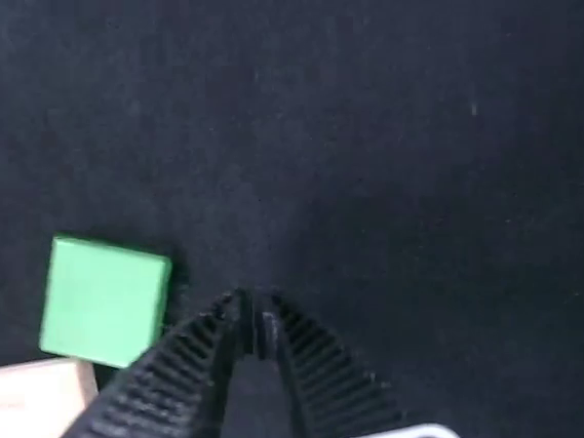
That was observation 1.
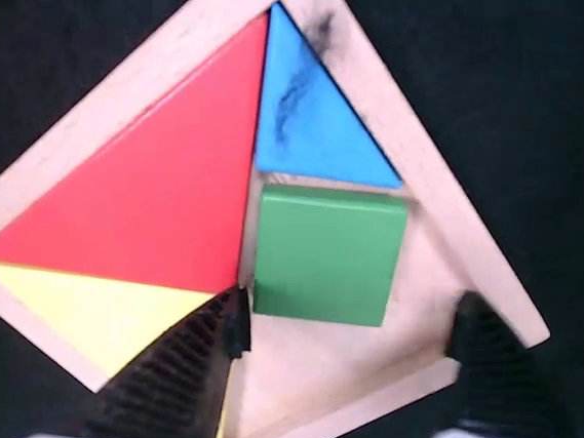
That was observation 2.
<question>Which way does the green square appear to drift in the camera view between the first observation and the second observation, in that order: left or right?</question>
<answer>right</answer>
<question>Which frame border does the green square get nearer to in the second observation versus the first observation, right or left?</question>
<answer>right</answer>
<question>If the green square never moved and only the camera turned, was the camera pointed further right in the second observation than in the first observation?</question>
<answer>no</answer>
